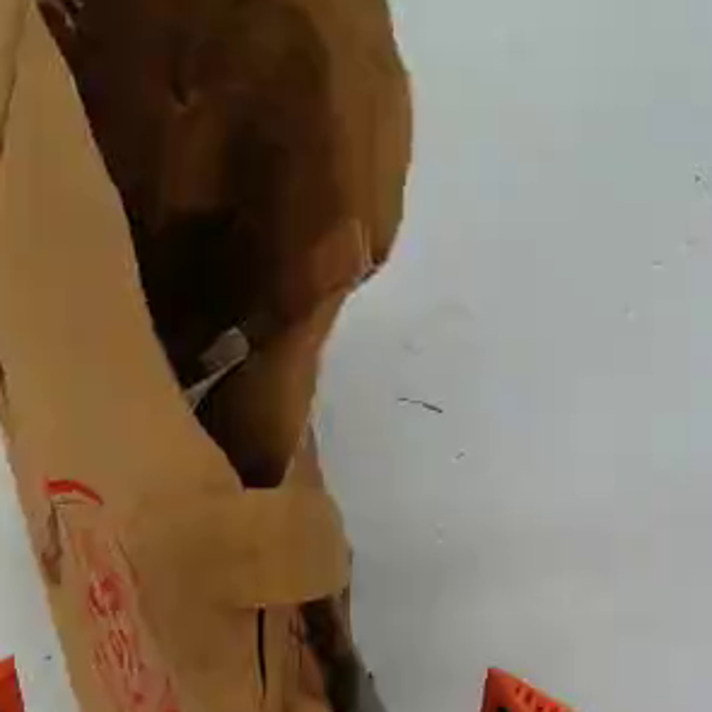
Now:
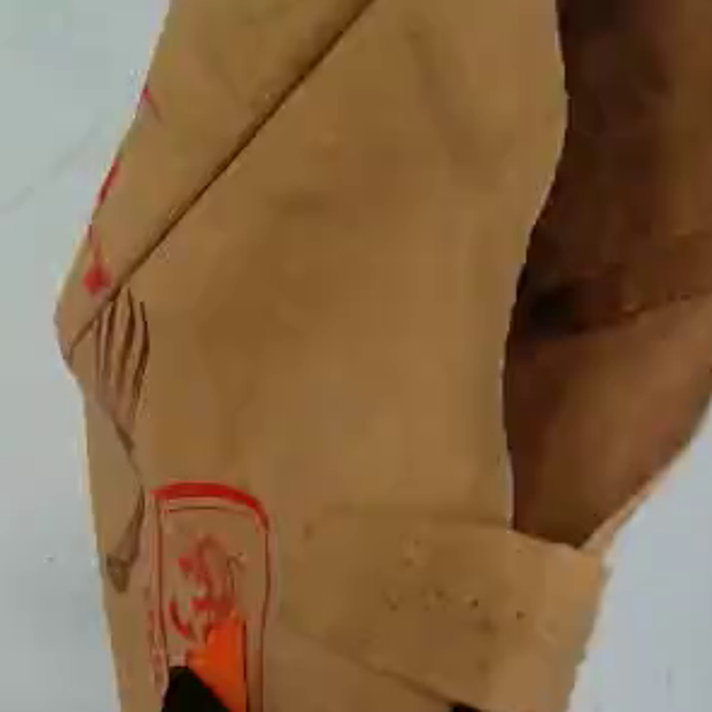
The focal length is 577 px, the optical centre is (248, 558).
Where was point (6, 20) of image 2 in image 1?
out of view
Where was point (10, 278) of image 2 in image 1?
out of view
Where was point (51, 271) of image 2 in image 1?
out of view
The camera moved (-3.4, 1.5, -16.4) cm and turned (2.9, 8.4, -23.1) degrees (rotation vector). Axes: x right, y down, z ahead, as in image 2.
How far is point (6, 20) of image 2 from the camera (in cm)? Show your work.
Same point in image 1: out of view, so can't triangulate
Depth ≈ 49.8 cm
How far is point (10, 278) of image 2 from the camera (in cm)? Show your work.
Same point in image 1: out of view, so can't triangulate
Depth ≈ 52.4 cm
